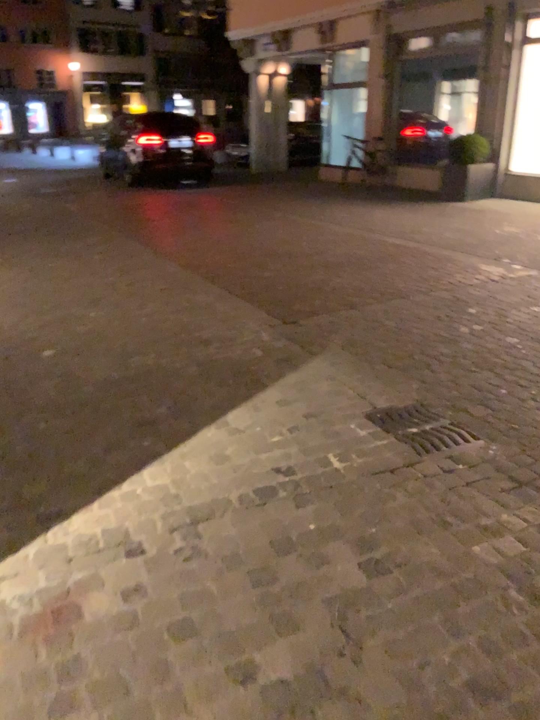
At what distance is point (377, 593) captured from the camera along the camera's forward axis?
183 cm

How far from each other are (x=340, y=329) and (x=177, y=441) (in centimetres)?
183

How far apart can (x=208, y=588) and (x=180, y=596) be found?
89 mm

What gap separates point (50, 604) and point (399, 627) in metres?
1.02

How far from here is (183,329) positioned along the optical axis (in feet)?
14.1

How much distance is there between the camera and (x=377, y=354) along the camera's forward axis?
3768 millimetres

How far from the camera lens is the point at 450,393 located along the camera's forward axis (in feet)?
10.6

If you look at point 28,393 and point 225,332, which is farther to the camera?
point 225,332

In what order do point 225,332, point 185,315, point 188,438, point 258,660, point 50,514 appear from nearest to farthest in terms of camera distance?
1. point 258,660
2. point 50,514
3. point 188,438
4. point 225,332
5. point 185,315

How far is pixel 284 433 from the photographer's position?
2.84 m

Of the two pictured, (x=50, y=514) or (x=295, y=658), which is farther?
(x=50, y=514)

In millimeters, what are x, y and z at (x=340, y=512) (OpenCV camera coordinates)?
(265, 592, 2234)

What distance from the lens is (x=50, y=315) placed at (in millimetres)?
4633

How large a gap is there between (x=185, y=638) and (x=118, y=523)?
61 centimetres

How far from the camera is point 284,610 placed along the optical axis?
5.80ft

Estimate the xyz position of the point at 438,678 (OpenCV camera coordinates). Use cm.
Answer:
(44, 84, 155)

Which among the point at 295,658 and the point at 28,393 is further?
the point at 28,393

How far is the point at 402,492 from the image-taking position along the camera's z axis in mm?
2361

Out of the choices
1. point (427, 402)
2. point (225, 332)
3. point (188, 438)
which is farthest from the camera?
point (225, 332)

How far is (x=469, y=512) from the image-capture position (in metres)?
2.23

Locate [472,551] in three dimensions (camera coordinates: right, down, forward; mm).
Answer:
(681, 666, 2016)

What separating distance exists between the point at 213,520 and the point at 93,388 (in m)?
1.44

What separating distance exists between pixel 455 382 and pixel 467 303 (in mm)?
1459
